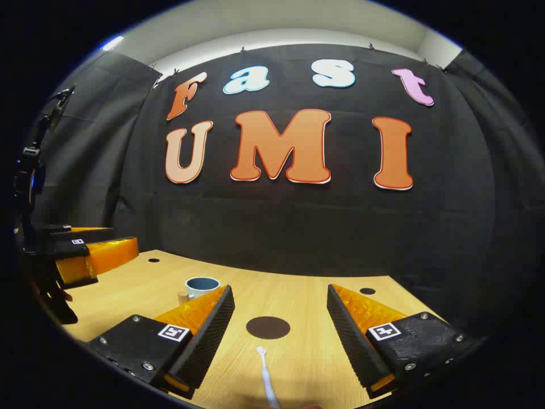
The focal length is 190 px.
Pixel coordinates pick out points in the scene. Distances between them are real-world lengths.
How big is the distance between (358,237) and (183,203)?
0.72 m

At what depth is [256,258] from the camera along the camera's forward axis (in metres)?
0.66

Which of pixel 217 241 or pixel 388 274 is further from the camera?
pixel 217 241

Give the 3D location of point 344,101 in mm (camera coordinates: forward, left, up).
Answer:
(524, -254, 426)

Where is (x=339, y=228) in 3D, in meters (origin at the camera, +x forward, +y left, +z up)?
(0.568, -0.219, -0.087)

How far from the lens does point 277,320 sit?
30.9 centimetres

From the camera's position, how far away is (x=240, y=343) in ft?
0.74

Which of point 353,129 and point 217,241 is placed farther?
point 217,241

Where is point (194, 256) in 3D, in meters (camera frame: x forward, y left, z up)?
(0.733, 0.350, -0.259)

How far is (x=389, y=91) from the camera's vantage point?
0.47 m

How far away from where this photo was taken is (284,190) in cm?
60.9

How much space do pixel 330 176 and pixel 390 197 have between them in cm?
22.3

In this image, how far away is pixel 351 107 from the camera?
52.0 cm

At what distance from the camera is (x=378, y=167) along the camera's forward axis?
51.3 cm

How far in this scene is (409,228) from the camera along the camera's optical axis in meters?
0.50

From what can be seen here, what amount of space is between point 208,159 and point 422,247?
35.97 inches

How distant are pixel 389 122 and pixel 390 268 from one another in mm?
600

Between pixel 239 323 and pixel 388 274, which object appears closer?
pixel 239 323

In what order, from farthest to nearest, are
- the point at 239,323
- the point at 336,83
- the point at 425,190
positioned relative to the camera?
the point at 336,83 > the point at 425,190 > the point at 239,323

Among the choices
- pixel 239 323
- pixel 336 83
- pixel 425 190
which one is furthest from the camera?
pixel 336 83

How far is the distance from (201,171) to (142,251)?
1.802 feet

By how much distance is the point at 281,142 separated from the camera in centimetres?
59.1

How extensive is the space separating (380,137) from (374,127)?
43 millimetres
